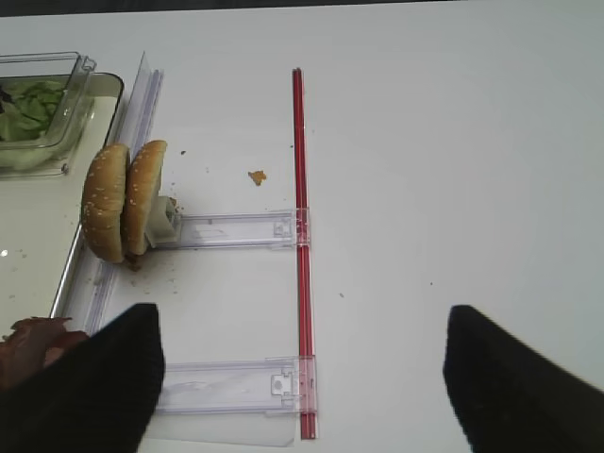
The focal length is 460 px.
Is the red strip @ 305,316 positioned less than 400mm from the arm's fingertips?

Yes

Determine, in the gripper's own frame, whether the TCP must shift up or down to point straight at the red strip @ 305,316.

Down

